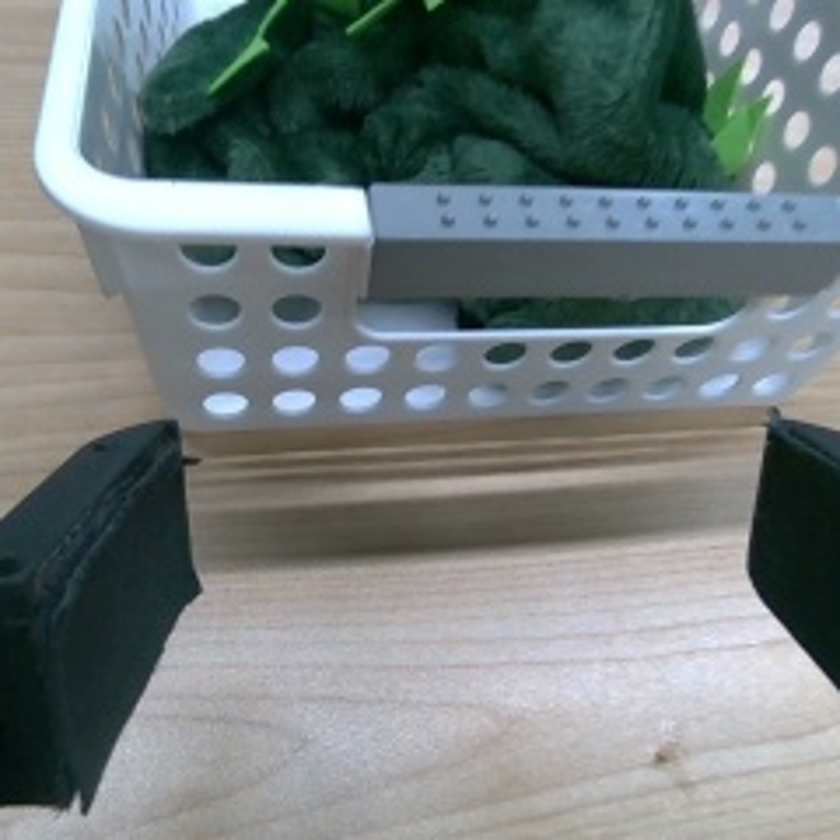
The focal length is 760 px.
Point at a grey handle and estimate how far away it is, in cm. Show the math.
Pixel: (470, 239)
Edge pixels: (616, 190), (616, 295)
Apparent span = 295 - 190 = 105 px
Physical span ≈ 1.6 cm
Distance from the camera = focal length · physical span / apparent span = 760 · 1.6 / 105 = 11.6 cm
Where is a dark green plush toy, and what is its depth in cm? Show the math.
Pixel: (313, 92)
Edge pixels: (145, 94), (705, 94)
Apparent span = 705 - 145 = 560 px
Physical span ≈ 13.8 cm
Distance from the camera = focal length · physical span / apparent span = 760 · 13.8 / 560 = 18.7 cm
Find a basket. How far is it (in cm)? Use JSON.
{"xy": [316, 341], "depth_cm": 14.4}
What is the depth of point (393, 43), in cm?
17.0
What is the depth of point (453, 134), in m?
0.171
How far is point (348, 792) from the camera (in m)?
0.137
